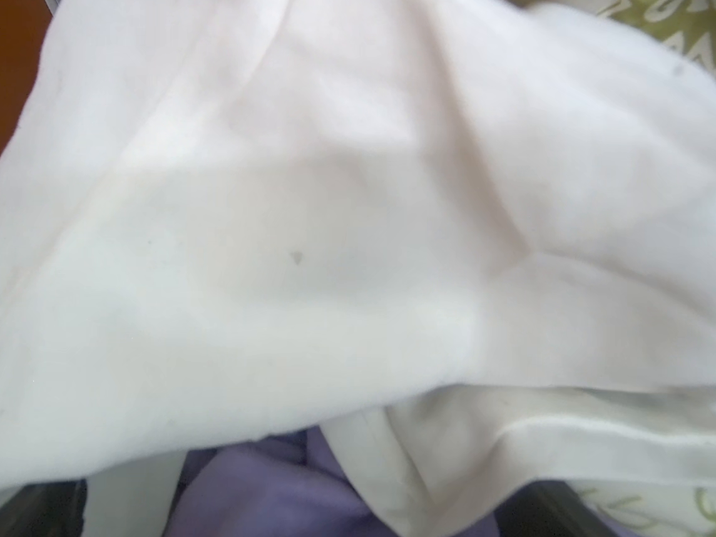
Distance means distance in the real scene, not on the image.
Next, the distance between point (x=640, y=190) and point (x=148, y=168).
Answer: 8.4 cm
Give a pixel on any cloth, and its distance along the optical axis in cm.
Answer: (x=277, y=522), 11.2 cm
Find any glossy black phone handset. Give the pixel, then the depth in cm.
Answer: Not visible
